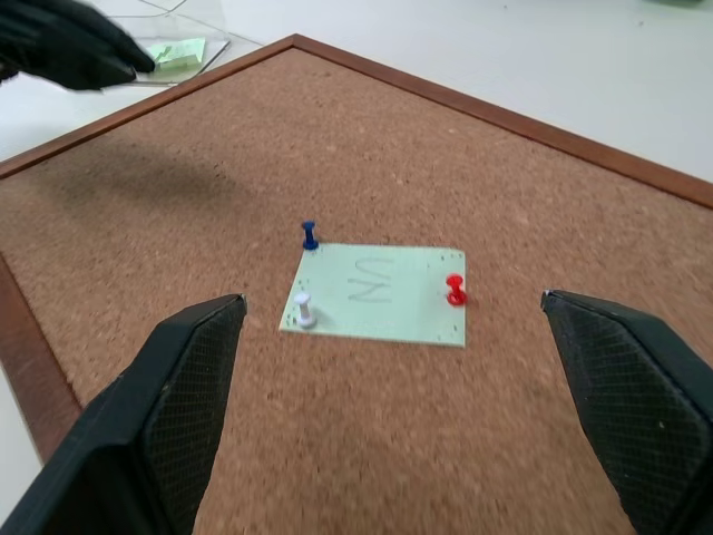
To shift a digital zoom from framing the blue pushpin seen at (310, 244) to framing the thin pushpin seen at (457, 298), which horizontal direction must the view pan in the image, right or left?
right
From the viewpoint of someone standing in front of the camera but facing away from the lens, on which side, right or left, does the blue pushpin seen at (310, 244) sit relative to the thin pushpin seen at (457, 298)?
left
